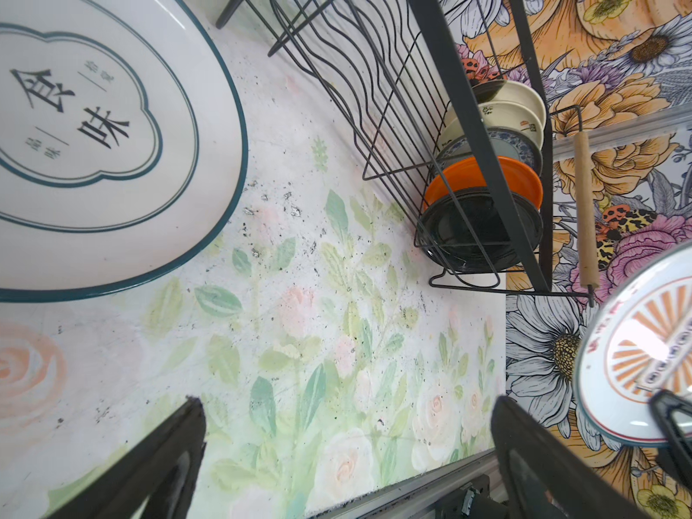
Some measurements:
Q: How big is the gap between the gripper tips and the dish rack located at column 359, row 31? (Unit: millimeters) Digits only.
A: 417
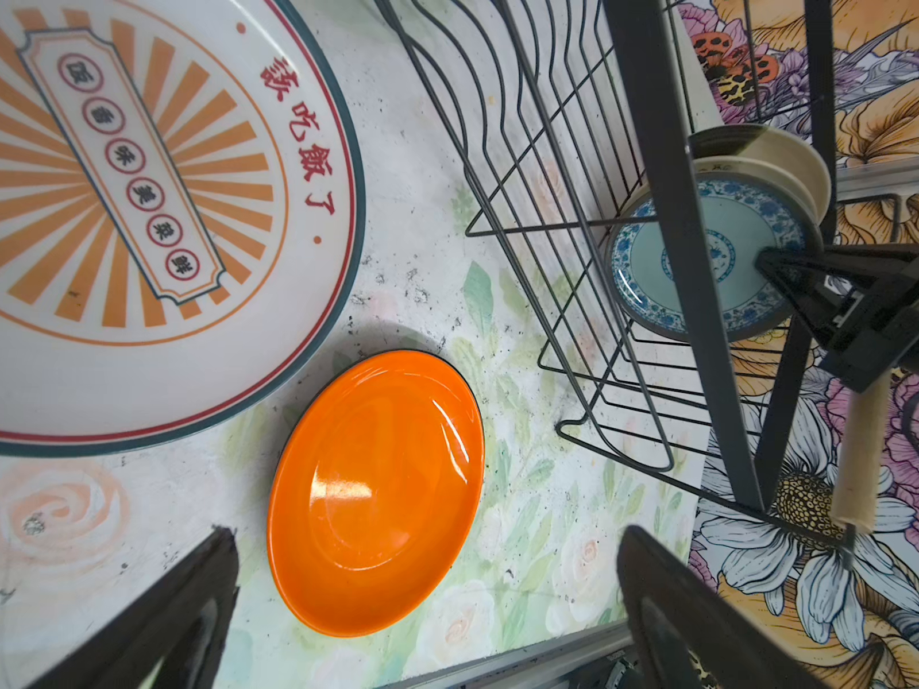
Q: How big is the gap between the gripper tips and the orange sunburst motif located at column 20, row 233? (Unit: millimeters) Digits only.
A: 154
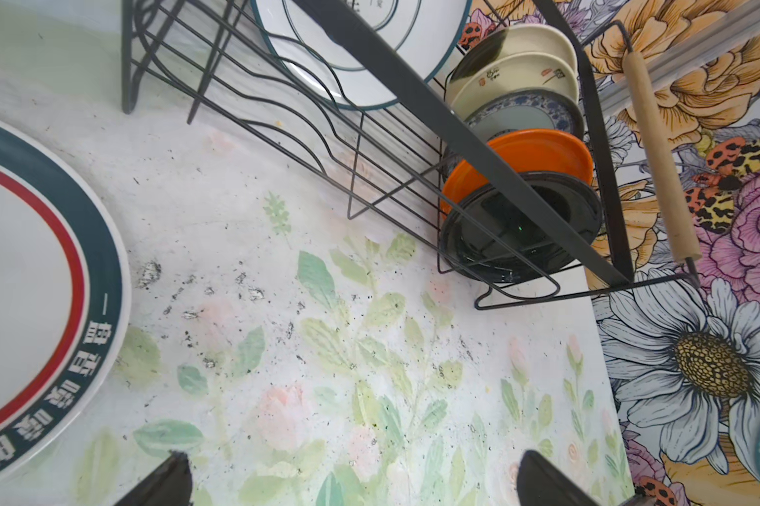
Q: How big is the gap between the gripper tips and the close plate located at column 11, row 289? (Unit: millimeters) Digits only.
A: 201
